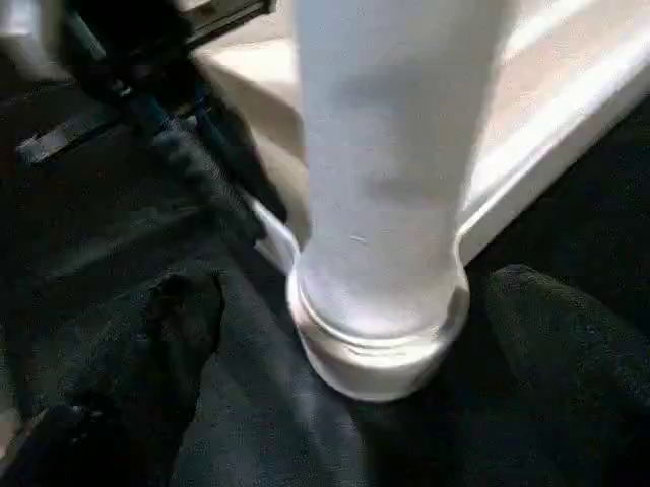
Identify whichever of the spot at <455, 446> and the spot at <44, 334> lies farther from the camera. the spot at <44, 334>
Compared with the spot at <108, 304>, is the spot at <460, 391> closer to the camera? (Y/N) Y
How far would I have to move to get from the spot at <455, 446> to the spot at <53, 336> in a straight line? 23.4cm
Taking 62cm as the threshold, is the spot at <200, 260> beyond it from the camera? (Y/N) N
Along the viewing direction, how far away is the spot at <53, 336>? 23.6cm
